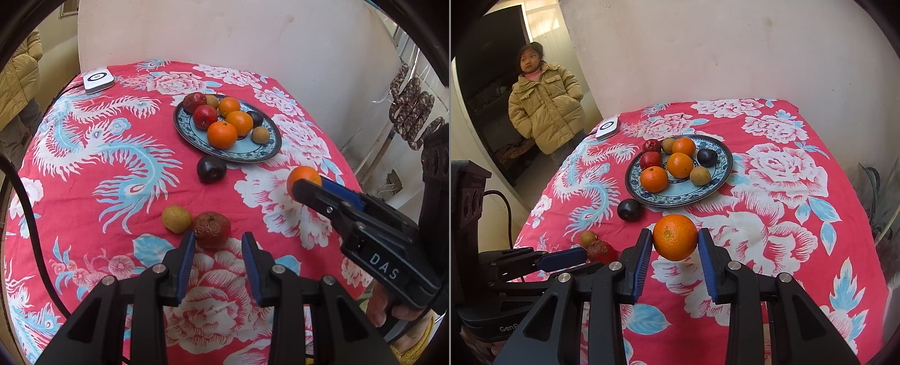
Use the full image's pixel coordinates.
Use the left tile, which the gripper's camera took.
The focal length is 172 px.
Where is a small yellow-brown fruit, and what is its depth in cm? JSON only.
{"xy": [176, 218], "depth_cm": 12.5}
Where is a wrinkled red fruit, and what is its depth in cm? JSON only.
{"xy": [212, 229], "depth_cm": 12.2}
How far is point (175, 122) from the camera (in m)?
0.184
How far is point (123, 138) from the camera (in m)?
0.175
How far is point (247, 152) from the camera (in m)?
0.202
